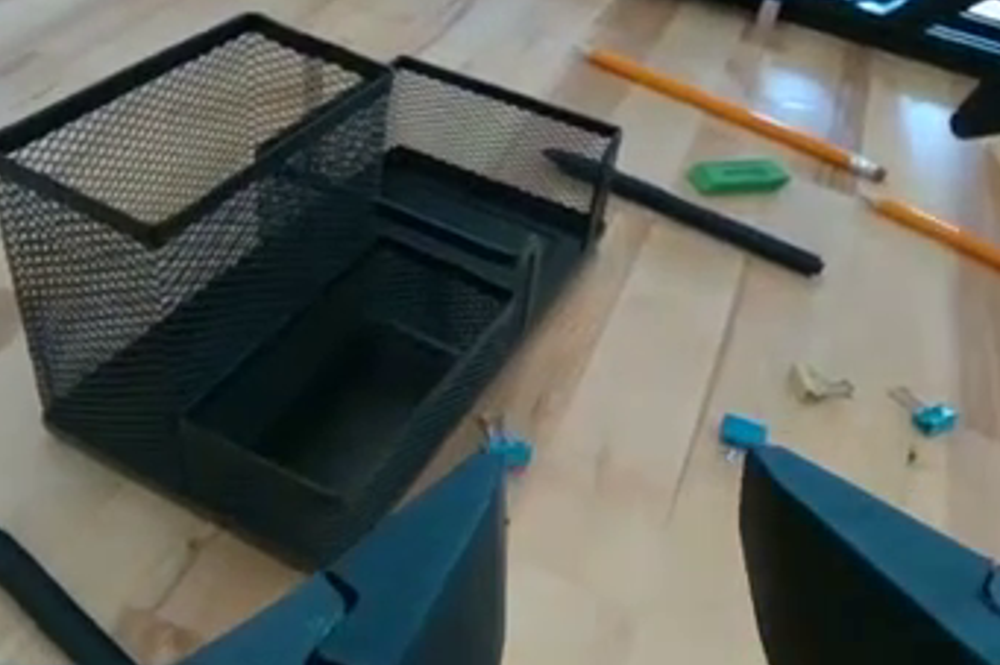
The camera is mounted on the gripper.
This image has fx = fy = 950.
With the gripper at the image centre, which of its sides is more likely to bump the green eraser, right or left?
Right
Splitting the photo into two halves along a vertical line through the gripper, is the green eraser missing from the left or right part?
Left
